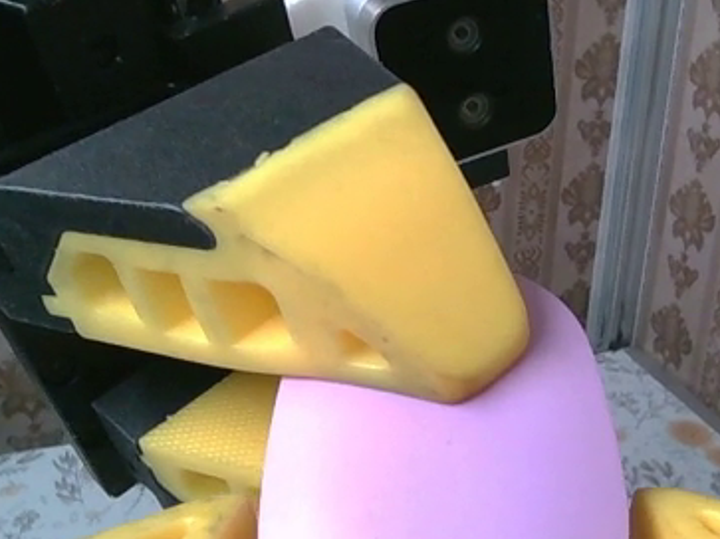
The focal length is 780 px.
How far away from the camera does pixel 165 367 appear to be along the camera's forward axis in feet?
0.47

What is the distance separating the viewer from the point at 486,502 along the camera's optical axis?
7.9 centimetres

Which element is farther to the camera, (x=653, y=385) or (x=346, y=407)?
(x=653, y=385)

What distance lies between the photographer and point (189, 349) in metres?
0.10

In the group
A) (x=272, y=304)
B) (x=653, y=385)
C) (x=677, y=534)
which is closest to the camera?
(x=677, y=534)

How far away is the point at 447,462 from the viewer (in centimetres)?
8.3

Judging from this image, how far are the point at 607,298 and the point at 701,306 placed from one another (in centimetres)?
12.3

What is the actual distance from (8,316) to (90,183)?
0.132 ft

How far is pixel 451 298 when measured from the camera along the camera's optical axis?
0.290 feet

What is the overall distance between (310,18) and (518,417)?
0.12 meters

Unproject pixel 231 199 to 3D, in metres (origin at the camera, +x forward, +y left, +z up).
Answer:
(0.086, 0.014, 0.008)

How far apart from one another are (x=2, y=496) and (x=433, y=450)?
0.62 meters

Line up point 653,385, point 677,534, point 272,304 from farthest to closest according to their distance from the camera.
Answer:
1. point 653,385
2. point 272,304
3. point 677,534

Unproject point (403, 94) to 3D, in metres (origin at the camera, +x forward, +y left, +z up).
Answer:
(0.099, -0.006, 0.023)

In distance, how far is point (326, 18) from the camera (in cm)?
17.1

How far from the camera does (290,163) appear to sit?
89 millimetres

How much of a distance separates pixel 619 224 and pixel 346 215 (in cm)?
78.5

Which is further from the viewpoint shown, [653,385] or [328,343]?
[653,385]

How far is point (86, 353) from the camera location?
0.14 metres

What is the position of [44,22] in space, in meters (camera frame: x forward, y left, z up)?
(0.124, 0.049, 0.039)

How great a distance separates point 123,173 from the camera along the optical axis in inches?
3.81
